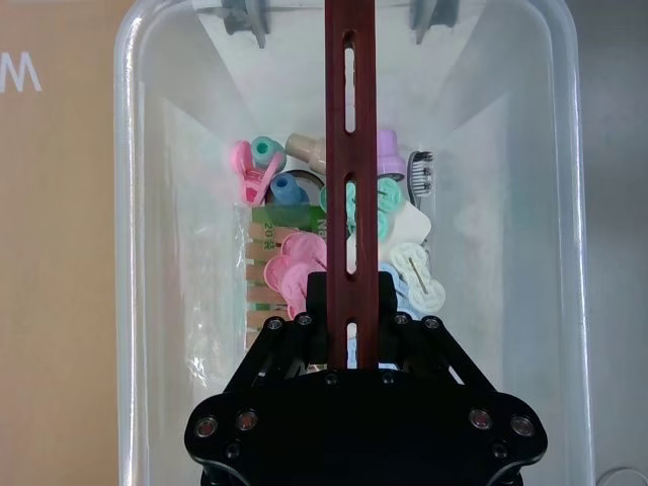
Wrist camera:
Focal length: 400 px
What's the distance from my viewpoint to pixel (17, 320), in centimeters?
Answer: About 41.7 centimeters
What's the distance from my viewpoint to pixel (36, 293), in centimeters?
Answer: About 41.4 centimeters
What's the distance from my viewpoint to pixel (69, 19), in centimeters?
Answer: About 38.2 centimeters
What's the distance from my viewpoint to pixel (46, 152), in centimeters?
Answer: About 39.7 centimeters
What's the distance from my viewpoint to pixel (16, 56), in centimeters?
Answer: About 38.5 centimeters
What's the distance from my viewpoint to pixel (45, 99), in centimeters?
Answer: About 39.1 centimeters
